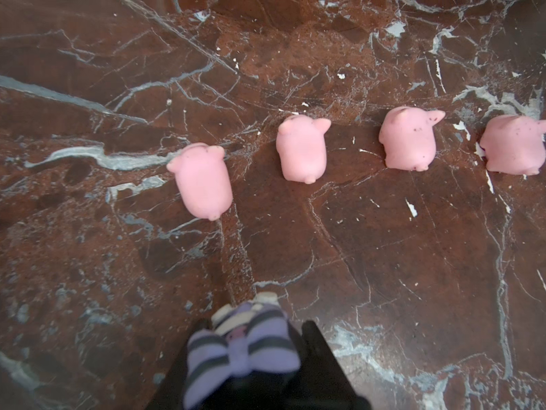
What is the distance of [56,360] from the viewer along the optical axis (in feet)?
0.392

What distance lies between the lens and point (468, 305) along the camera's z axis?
165 mm

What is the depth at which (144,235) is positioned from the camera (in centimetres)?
14.1

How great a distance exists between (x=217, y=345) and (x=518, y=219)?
0.242 m

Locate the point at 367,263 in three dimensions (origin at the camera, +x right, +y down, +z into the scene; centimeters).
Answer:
(6.4, 3.7, 16.0)

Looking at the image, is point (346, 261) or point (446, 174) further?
point (446, 174)

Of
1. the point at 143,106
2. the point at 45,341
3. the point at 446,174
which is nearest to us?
the point at 45,341

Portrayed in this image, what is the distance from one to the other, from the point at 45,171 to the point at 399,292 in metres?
0.243

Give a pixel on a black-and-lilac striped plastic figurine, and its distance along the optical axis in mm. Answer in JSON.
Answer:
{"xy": [241, 354], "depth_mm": 59}

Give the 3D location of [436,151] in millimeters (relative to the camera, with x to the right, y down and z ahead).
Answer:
(131, -40, 190)

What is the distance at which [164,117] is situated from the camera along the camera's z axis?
160 millimetres

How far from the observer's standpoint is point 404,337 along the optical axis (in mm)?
153

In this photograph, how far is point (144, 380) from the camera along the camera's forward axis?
0.408 feet

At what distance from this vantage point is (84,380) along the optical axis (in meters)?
0.120

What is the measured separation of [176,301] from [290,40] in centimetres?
20.5

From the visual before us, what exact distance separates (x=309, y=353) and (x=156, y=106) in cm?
17.0

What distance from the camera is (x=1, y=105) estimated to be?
0.144 m

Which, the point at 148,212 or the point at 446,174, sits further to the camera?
the point at 446,174
